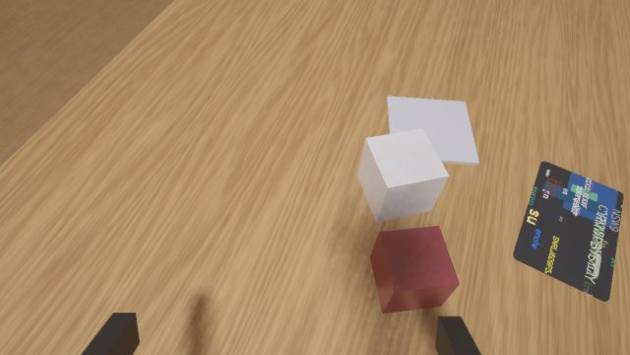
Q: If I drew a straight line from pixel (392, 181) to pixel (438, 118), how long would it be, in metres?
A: ~0.103 m
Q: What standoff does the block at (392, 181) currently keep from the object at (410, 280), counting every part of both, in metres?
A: ~0.023 m
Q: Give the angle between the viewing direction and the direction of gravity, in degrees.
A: ~37 deg
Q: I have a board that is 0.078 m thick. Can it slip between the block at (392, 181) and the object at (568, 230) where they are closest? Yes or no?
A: no
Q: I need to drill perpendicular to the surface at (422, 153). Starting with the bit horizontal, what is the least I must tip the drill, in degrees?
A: ~90 deg
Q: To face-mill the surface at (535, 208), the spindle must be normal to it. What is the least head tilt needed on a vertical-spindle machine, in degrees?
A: ~0 deg
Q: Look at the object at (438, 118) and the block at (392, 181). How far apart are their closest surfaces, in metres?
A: ~0.005 m
